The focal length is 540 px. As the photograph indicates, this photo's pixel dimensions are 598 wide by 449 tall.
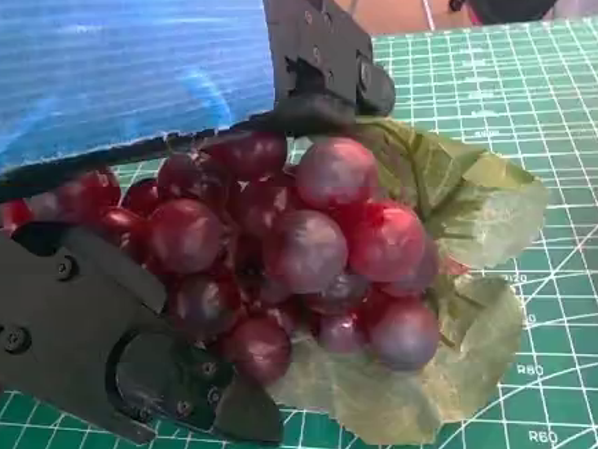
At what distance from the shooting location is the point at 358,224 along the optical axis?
0.111m

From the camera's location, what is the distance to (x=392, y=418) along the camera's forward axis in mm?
123

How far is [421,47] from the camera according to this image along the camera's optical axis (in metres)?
0.296

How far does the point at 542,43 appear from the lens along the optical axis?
279 millimetres

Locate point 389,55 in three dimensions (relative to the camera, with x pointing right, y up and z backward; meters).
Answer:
(0.049, 0.091, -0.293)

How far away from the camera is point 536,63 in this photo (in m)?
0.263

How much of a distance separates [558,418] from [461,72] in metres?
0.186

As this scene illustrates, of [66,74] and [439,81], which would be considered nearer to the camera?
[66,74]

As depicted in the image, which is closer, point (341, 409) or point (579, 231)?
point (341, 409)

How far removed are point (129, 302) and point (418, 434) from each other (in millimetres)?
73

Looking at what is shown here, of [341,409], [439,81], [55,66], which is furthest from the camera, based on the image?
[439,81]

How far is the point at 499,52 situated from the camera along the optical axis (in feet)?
0.911

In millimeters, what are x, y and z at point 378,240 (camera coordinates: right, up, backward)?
(16, -3, -108)

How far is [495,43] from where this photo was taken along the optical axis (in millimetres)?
287

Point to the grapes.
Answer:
(285, 251)

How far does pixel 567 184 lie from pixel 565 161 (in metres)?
0.015

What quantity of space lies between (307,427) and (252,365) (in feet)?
0.099

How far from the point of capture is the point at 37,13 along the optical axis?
2.17 inches
